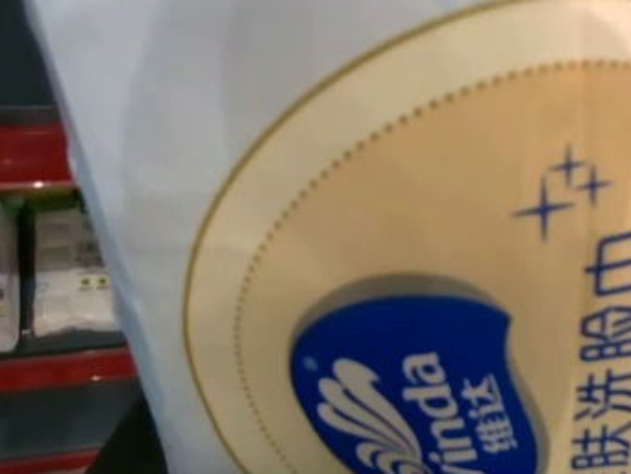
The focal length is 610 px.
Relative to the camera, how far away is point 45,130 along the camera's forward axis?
0.354 metres

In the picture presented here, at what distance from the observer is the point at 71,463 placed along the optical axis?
0.973 m

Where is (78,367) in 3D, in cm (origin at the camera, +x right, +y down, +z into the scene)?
(-25.7, 14.4, 68.2)

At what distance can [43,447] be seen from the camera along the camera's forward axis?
0.960 metres

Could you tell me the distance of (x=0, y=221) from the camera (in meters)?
0.709

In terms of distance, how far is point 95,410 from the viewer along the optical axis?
989 mm

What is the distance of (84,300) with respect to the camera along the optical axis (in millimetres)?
678

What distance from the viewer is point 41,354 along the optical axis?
26.73 inches

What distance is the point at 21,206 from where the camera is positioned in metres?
0.727

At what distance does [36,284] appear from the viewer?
694 mm

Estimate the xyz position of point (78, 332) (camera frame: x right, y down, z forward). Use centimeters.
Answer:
(-25.5, 10.4, 68.0)
